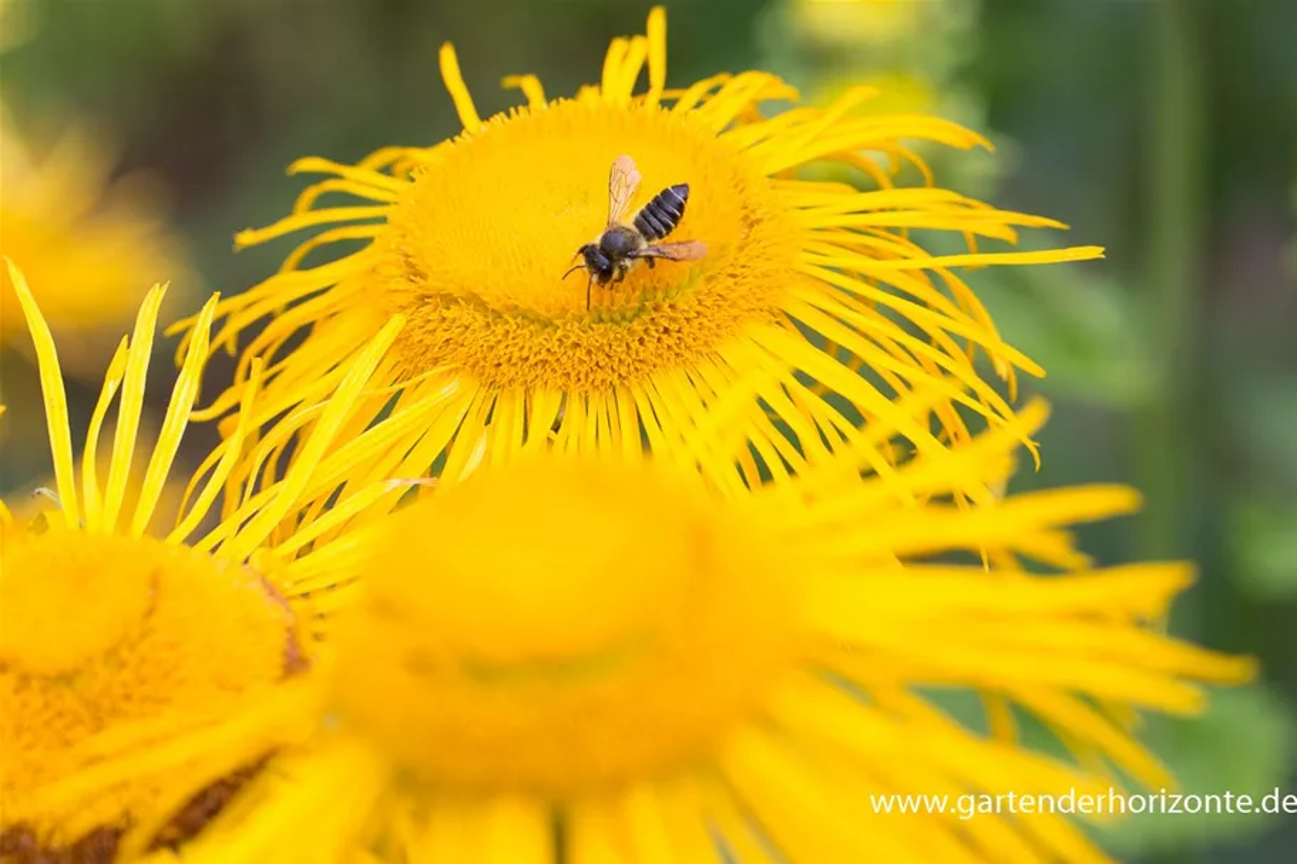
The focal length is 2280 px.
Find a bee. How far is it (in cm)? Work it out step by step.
Position in the image: (637, 232)
Edge pixels: (585, 306), (678, 184)
Apparent size = sqrt((678 - 585)**2 + (306 - 184)**2) = 153 px
Physical size ~ 1.3 cm
Depth = focal length * physical size / apparent size = 2280 * 1.3 / 153 = 19.4 cm
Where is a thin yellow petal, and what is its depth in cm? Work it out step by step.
Position in the image: (131, 404)
Edge pixels: (106, 530), (157, 285)
Apparent size = sqrt((157 - 106)**2 + (530 - 285)**2) = 250 px
Physical size ~ 2.0 cm
Depth = focal length * physical size / apparent size = 2280 * 2.0 / 250 = 18.2 cm
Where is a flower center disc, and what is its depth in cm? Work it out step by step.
Position in the image: (563, 632)
Edge pixels: (340, 662), (785, 598)
Apparent size = sqrt((785 - 340)**2 + (662 - 598)**2) = 450 px
Physical size ~ 2.8 cm
Depth = focal length * physical size / apparent size = 2280 * 2.8 / 450 = 14.2 cm
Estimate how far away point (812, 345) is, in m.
0.189
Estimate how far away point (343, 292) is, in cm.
20.1
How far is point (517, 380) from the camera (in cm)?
18.6
